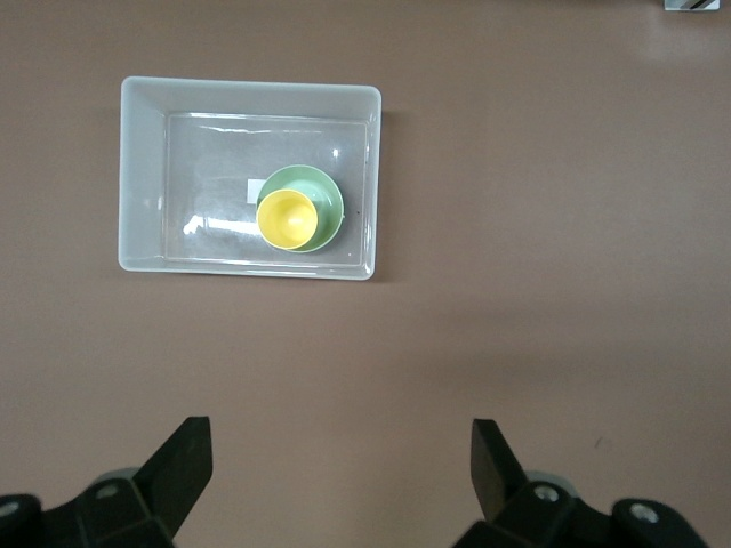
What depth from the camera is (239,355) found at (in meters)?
0.66

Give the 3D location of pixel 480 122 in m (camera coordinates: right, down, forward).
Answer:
(0.163, -0.229, 0.646)

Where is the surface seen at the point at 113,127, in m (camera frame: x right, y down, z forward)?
(-0.370, -0.220, 0.635)

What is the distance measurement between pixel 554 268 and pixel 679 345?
0.746ft

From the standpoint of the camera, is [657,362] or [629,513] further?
[657,362]

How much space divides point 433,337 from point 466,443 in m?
0.17

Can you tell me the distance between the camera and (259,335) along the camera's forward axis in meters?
0.65

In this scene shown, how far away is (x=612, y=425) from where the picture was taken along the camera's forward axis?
2.202 ft

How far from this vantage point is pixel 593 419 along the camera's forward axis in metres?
0.67

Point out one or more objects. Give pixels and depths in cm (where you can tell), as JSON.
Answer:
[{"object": "cup", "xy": [286, 218], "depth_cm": 58.2}, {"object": "white label", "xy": [255, 192]}, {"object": "bowl", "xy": [327, 194], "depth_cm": 62.8}, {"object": "tub", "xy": [139, 172], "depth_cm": 58.6}]

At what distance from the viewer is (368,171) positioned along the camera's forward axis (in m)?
0.65

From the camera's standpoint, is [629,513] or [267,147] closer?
[629,513]

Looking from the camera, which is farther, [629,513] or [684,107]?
[684,107]

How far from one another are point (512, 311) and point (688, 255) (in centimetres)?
28.0

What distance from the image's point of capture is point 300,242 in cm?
59.3

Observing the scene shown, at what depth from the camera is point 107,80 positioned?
24.90 inches

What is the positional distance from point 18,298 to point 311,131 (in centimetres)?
49.4

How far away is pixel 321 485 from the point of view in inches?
26.25
